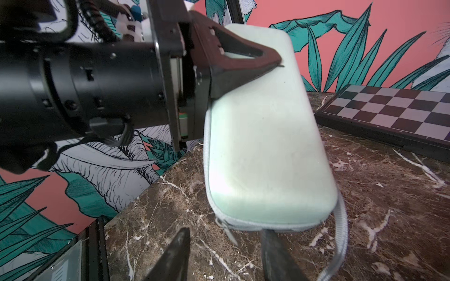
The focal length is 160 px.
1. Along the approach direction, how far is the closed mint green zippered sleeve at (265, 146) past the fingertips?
Approx. 2.4 centimetres.
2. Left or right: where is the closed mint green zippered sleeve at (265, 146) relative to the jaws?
Right.
